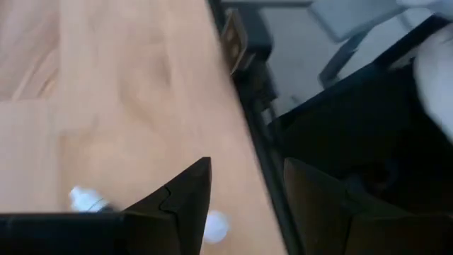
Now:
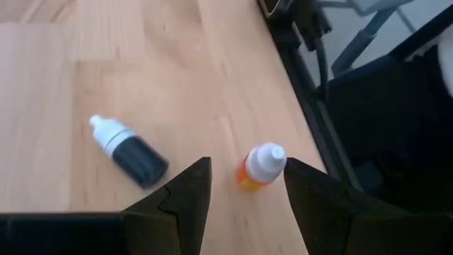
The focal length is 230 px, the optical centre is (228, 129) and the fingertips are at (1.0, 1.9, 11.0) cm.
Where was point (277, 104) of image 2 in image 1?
[236, 157]
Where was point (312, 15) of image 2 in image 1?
[263, 82]
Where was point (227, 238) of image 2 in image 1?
out of view
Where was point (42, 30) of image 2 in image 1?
[31, 106]
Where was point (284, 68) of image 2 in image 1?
[246, 120]
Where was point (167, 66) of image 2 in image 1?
[138, 129]
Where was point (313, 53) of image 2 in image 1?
[267, 111]
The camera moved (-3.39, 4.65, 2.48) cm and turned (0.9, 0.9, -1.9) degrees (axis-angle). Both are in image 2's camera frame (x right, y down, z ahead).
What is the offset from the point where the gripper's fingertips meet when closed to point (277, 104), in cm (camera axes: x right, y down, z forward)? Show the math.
Match in image 1: (236, 157)
Lens distortion: small
With the camera's turn undone = (236, 157) rotated by (-0.9, -0.9, 1.9) degrees = (231, 161)
Shift in y = 161 − 104 = 57 px
Pixels from centre = 161 − 129 = 32 px
Depth = (focal length × move down − pixels from centre × move ahead) ÷ shift = (230 × 4.65 − 32 × 2.48) ÷ 57 = (1069.5 − 79.36) ÷ 57 = 990.14 ÷ 57 = 17.4 cm
Right of the camera = (x − centre x) × depth ÷ focal length = (277 − 228) × 17.4 ÷ 230 = 3.7 cm
Down from the camera = (y − centre y) × depth ÷ focal length = (104 − 129) × 17.4 ÷ 230 = -1.9 cm
From the fingertips = (right, down, depth) − fingertips = (3.7, -1.9, 17.4) − (1.0, 1.9, 11.0) = (2.7, -3.8, 6.4) cm
Is that point where the fingertips would close? no
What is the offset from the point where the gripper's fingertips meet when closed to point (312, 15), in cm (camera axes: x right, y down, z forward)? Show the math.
Match in image 1: (263, 82)
Lens distortion: small
With the camera's turn undone = (263, 82) rotated by (-0.9, -0.9, 1.9) degrees = (261, 87)
Shift in y = 87 − 15 = 72 px
Pixels from centre = 87 − 129 = -42 px
Depth = (focal length × move down − pixels from centre × move ahead) ÷ shift = (230 × 4.65 − (-42) × 2.48) ÷ 72 = (1069.5 − (-104.16)) ÷ 72 = 1173.66 ÷ 72 = 16.3 cm
Right of the camera = (x − centre x) × depth ÷ focal length = (312 − 228) × 16.3 ÷ 230 = 6.0 cm
Down from the camera = (y − centre y) × depth ÷ focal length = (15 − 129) × 16.3 ÷ 230 = -8.1 cm
From the fingertips = (right, down, depth) − fingertips = (6.0, -8.1, 16.3) − (1.0, 1.9, 11.0) = (5.0, -10.0, 5.3) cm
Is that point where the fingertips would close? no
